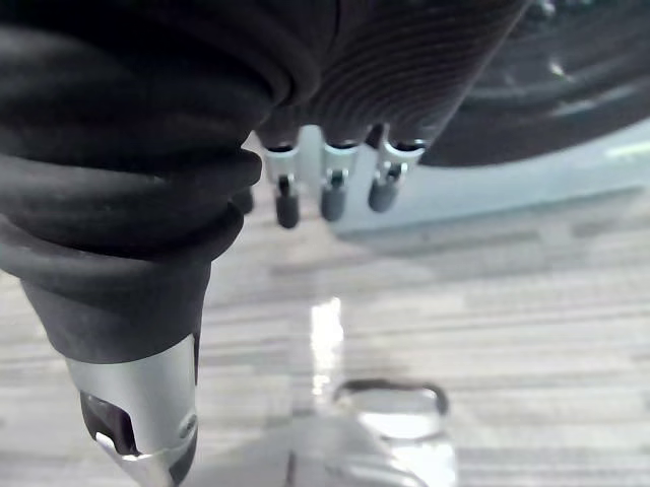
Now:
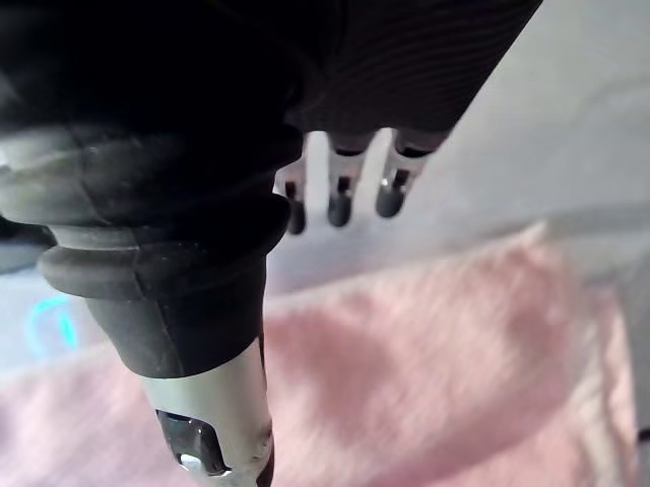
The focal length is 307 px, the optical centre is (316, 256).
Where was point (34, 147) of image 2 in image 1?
moved
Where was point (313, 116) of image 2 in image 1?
on the gripper
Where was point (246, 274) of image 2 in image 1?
on the gripper
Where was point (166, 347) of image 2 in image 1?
on the gripper
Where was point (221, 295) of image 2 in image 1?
on the gripper
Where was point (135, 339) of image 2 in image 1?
on the gripper
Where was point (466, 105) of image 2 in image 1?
on the gripper
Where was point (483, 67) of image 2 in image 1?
on the gripper
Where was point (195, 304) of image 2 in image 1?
on the gripper
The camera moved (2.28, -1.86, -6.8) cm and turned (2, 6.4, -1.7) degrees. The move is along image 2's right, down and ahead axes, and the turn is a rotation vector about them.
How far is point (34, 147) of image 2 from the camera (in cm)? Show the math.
Same point in image 1: it moved, so can't triangulate
Depth ≈ 4.4 cm
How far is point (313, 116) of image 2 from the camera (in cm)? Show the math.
Same point in image 1: it moves with the camera, so can't triangulate
Depth ≈ 8.3 cm
